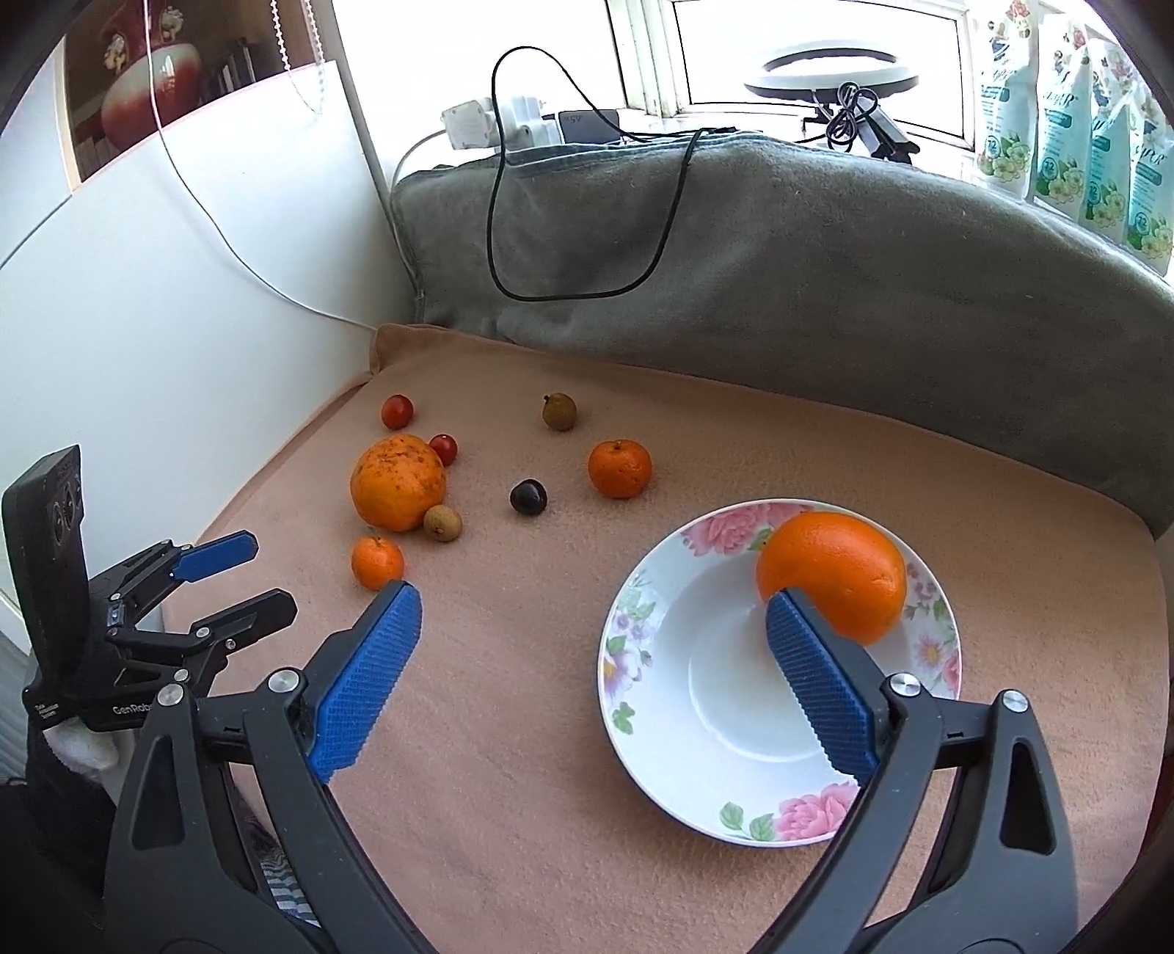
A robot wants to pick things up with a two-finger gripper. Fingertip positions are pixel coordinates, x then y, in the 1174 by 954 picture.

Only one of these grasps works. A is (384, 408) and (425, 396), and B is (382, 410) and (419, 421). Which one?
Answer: B

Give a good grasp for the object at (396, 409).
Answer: [[379, 420], [420, 409]]

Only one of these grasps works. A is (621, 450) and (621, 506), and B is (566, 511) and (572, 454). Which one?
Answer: A

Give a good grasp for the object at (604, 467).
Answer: [[564, 474], [682, 473]]

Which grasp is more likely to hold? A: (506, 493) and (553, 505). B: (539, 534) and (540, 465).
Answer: B

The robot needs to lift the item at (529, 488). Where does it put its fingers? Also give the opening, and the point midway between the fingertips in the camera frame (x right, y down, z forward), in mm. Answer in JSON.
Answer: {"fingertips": [[525, 470], [534, 534]], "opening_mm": 60, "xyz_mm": [-41, 24, 304]}

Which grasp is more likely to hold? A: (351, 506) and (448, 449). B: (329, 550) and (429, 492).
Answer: A

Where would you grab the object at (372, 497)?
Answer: [[352, 517], [451, 459]]

